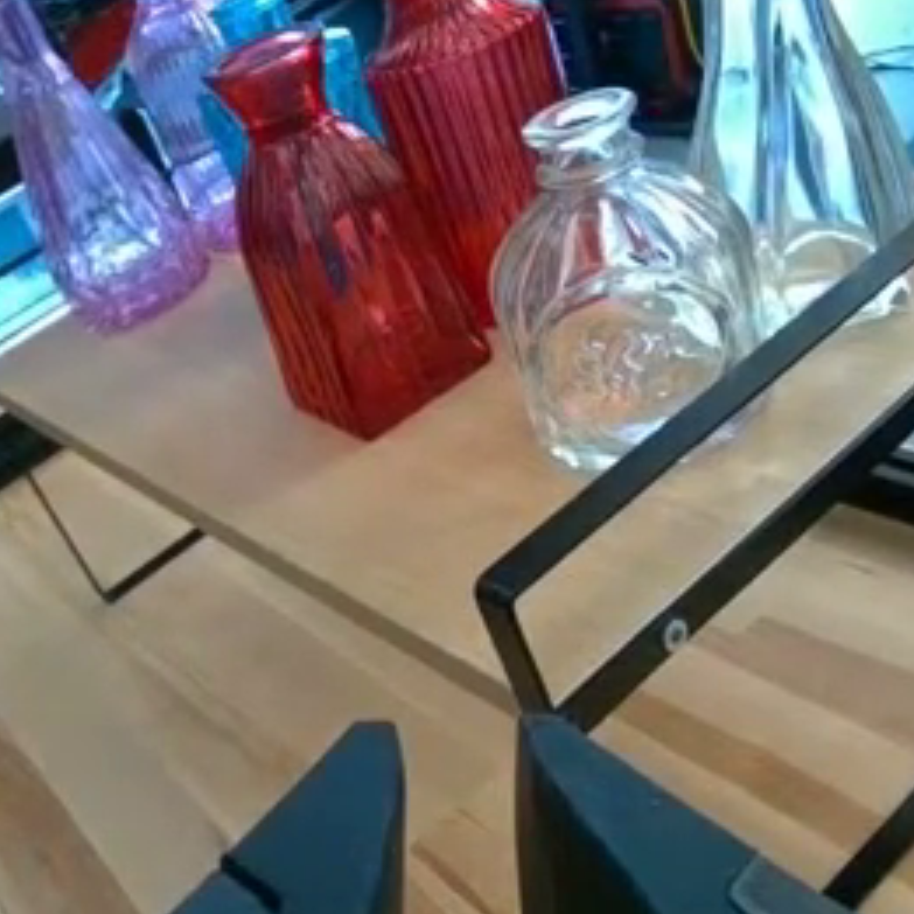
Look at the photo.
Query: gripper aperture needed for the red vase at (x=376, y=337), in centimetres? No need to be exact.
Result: Around 5 cm
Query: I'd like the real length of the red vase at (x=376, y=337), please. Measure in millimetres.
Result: Around 114 mm
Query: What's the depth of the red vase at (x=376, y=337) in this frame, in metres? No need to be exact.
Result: Around 0.34 m
